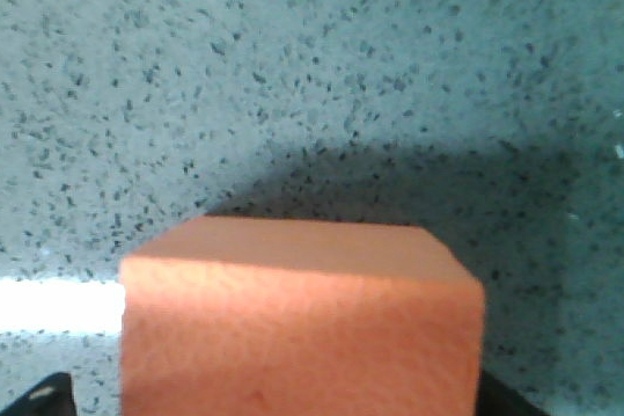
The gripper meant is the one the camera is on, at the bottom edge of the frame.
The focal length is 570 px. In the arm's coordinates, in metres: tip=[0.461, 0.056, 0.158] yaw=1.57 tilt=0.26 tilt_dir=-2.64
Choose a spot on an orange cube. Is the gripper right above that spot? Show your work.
Orange cube: pixel (300, 355)
Where the gripper would land: (273, 412)
Error right in the image ≈ 0.007 m
Error up in the image ≈ 0.018 m
Image right, in the arm's axes = (cos(yaw), sin(yaw)) = (cos(1.57), sin(1.57)) = (0.001, 1.000)
Image up, in the arm's axes = (-sin(yaw), cos(yaw)) = (-1.000, 0.001)
Move = error right × image right + error up × image up = 0.007 × (0.001, 1.000) + 0.018 × (-1.000, 0.001) = (-0.018, 0.007) m
Goal = tip + move = (0.461, 0.056) + (-0.018, 0.007) = (0.443, 0.063) m
Distance to move = √((-0.018)² + 0.007²) = 0.019 m
Lined up (within 0.02 m)? 0.019 < 0.02, so yes
